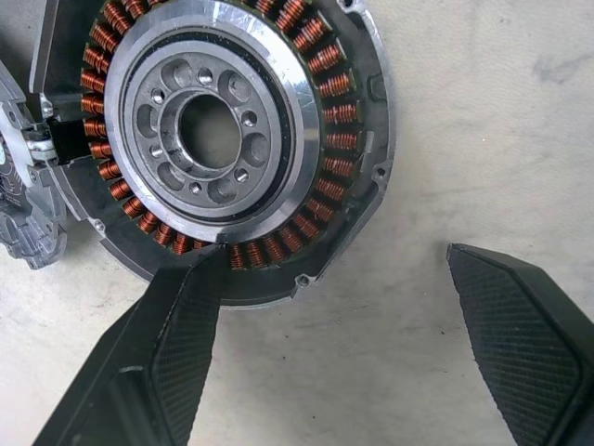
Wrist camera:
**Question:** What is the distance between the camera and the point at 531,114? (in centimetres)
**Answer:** 9.2cm

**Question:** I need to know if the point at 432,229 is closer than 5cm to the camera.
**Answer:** no

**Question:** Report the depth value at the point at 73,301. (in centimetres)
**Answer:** 16.8cm

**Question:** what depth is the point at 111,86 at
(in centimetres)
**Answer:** 9.5cm

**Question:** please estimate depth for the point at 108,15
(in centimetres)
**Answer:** 9.0cm

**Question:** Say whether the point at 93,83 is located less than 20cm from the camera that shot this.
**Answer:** yes

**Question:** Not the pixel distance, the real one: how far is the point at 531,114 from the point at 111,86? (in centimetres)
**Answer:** 10.8cm

